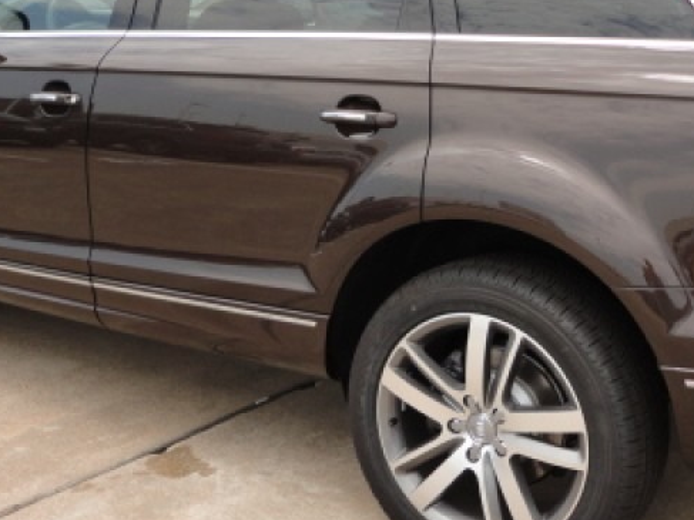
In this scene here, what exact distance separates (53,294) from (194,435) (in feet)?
1.98

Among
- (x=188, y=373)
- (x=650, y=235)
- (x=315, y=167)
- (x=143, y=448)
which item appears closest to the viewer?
(x=650, y=235)

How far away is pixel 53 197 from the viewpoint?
3353 millimetres

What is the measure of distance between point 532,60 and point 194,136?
96 cm

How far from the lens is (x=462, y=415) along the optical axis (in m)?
2.62

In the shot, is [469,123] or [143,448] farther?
[143,448]

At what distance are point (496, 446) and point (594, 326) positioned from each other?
0.39 meters

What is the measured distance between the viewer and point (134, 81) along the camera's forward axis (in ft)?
10.2

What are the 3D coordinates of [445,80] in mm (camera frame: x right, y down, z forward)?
(226, -412, 2552)

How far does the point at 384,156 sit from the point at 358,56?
0.89 feet

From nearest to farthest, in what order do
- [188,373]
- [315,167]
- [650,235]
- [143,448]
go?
[650,235] < [315,167] < [143,448] < [188,373]

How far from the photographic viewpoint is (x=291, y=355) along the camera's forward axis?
2.96 meters

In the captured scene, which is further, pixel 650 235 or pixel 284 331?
pixel 284 331

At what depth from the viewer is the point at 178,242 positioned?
122 inches

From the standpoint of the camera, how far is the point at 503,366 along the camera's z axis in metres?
2.54

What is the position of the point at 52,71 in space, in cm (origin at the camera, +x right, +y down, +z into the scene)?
(-86, -55, 330)

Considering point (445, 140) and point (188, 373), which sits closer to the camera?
point (445, 140)

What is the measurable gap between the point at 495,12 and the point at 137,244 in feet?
4.04

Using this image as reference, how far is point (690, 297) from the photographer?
2.26 m

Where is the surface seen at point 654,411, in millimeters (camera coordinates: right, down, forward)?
(669, 326, 2451)

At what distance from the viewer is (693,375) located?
2294 mm

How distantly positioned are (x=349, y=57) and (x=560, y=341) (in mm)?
862

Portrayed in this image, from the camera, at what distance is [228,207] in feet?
9.65
